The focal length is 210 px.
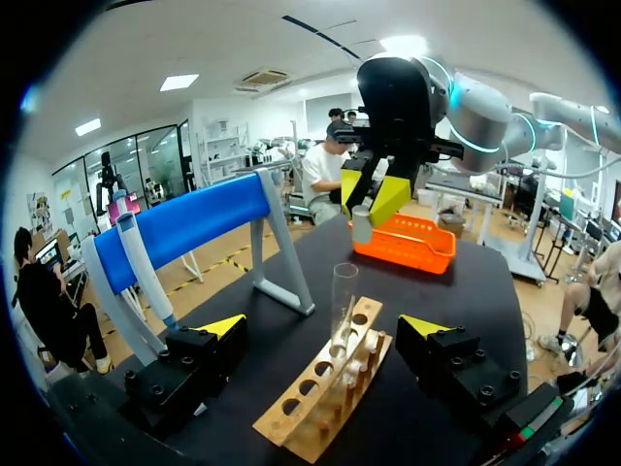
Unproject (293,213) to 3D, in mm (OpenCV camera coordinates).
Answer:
(-380, -419, 2915)

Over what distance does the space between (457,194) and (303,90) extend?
15.552ft

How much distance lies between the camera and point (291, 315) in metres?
0.391

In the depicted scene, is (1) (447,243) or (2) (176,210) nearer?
(2) (176,210)

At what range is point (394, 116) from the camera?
16.7cm

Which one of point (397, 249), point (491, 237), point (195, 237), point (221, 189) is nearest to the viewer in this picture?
point (195, 237)

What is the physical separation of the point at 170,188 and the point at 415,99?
6106mm

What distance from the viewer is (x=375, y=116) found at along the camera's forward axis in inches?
7.01

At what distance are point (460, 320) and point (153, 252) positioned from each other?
521 millimetres

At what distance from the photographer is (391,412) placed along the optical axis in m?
0.201

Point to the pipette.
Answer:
(146, 262)

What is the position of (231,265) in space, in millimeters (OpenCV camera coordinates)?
(-901, 235, 1953)

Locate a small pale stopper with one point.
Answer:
(360, 223)

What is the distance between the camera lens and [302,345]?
325 millimetres

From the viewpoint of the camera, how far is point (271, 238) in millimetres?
2462

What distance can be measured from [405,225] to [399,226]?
1.9 centimetres

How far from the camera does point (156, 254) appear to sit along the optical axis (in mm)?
185

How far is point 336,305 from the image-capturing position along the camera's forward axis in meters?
0.179

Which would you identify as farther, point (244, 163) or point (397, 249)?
point (244, 163)
